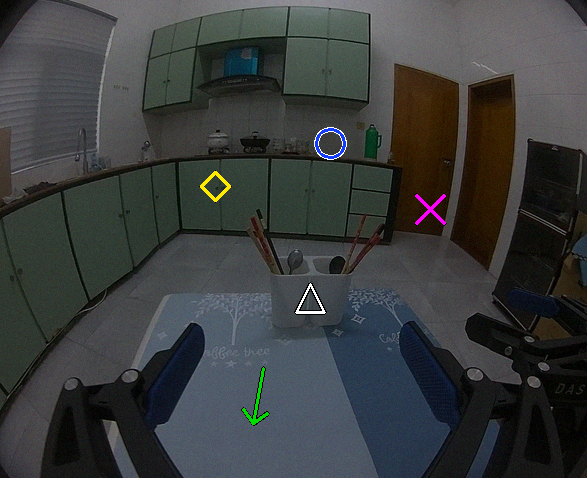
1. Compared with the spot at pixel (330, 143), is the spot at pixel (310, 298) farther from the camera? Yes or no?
No
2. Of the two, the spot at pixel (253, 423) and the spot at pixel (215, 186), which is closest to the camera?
The spot at pixel (253, 423)
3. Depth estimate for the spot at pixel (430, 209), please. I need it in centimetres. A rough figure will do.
Approx. 261 cm
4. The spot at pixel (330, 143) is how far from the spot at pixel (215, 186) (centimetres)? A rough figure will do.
Approx. 127 cm
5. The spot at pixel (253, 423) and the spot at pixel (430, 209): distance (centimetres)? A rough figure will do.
Approx. 298 cm
